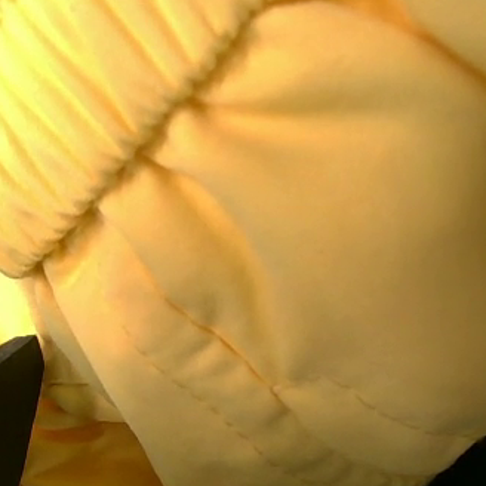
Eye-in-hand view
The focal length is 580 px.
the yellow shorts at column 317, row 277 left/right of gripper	Right
